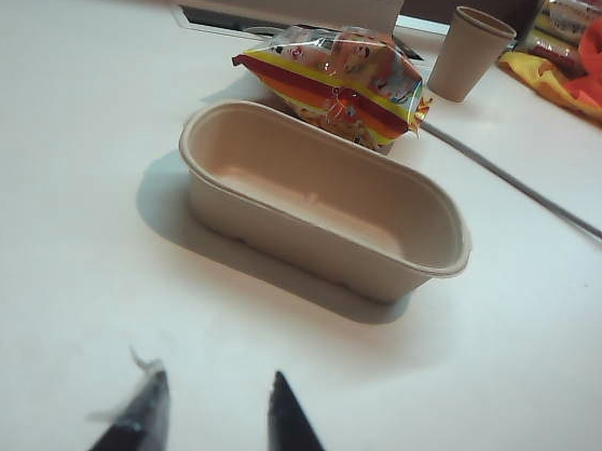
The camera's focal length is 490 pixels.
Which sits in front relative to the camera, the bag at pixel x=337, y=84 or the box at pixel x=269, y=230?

the box

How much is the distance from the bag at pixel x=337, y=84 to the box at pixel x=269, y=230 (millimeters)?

181 millimeters

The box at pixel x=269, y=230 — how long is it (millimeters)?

176 millimeters

